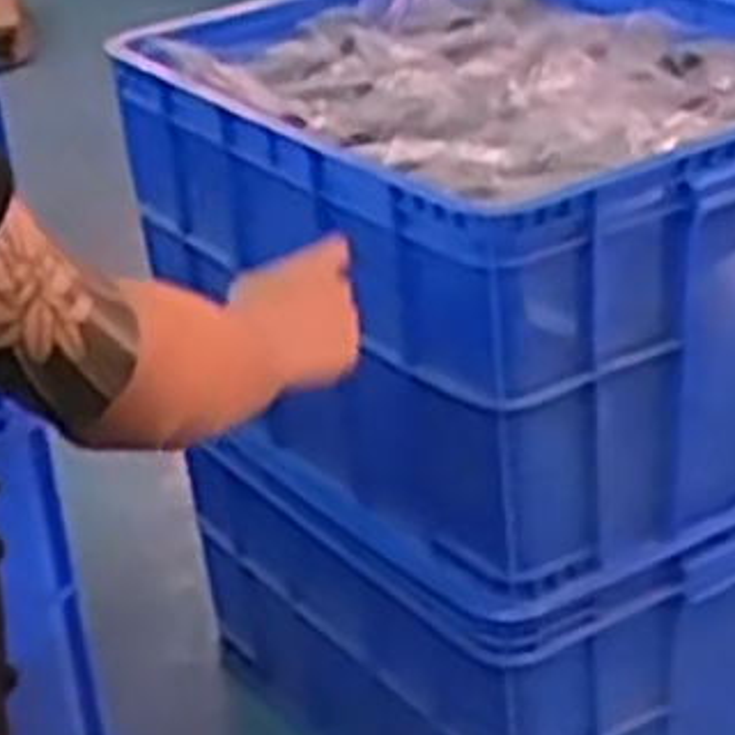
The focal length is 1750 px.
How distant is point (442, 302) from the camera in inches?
49.76

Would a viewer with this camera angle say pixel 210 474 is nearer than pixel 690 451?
No

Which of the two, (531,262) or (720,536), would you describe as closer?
(531,262)

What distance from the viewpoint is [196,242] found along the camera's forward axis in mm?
1607

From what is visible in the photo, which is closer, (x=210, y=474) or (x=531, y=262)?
(x=531, y=262)

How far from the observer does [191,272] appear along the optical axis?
1.635m

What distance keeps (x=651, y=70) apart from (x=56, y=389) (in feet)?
2.862

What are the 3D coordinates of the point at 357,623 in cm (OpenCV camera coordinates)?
(-0.9, 22.8, 155.4)

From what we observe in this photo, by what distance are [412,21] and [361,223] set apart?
0.494m

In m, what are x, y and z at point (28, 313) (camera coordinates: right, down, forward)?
(-0.136, -0.021, 0.723)

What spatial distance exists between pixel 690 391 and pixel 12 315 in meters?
0.766

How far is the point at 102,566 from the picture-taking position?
187.2cm

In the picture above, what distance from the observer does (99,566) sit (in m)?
1.871

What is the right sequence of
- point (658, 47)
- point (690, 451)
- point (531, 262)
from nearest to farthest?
point (531, 262), point (690, 451), point (658, 47)

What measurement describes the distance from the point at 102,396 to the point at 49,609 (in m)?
0.425

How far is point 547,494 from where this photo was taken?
1331mm

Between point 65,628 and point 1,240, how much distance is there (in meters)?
0.500

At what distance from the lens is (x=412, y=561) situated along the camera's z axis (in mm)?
1421

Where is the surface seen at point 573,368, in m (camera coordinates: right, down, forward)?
(0.151, 0.001, 1.284)

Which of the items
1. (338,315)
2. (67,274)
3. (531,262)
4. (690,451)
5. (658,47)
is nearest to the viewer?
(67,274)

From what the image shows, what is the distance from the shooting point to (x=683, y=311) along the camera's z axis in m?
1.329

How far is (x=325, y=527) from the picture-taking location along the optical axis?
1542mm

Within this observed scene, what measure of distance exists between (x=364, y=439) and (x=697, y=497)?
0.275 meters
